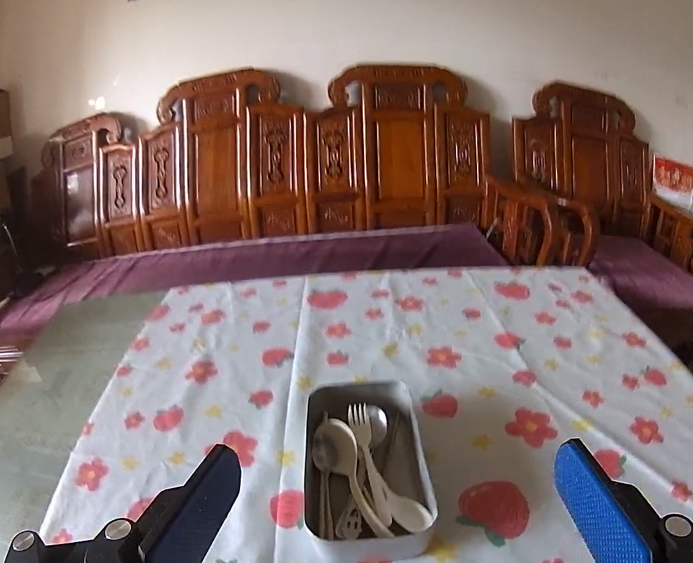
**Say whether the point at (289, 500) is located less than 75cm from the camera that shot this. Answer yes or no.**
yes

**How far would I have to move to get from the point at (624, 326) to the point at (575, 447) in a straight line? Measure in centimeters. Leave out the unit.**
71.6

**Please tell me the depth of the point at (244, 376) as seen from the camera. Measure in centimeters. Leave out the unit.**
57.3

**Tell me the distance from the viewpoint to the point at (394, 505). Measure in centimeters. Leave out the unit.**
34.6

